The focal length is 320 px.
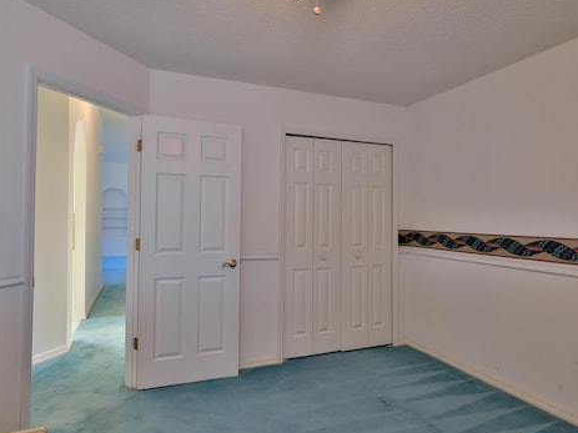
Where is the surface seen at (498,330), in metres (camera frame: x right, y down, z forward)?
(1.59, 0.87, 2.54)

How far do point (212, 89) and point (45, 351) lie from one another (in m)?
2.68

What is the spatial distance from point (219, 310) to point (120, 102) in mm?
1698

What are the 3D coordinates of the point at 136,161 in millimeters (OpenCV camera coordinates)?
(-1145, -411, 2379)

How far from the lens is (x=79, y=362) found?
269 centimetres

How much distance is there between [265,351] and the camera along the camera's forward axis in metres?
2.79

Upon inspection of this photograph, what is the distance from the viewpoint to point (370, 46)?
218cm

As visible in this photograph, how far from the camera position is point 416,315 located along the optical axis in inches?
129

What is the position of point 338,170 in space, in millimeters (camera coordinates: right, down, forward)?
(471, -441, 3121)

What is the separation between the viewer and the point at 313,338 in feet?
9.84

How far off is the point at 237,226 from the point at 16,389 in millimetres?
1638

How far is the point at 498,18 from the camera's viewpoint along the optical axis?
1.87 metres

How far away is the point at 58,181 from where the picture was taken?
285 centimetres

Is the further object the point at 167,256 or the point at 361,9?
the point at 167,256

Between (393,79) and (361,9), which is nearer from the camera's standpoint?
(361,9)

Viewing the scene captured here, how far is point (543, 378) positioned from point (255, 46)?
2963 mm

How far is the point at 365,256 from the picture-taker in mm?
3232

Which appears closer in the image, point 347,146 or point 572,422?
point 572,422

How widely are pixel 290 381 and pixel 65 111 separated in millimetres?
3070

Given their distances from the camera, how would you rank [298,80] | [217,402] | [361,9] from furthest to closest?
[298,80] → [217,402] → [361,9]

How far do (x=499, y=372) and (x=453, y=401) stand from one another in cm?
52

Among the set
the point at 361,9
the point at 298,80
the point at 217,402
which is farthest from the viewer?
the point at 298,80

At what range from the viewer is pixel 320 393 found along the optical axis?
235cm
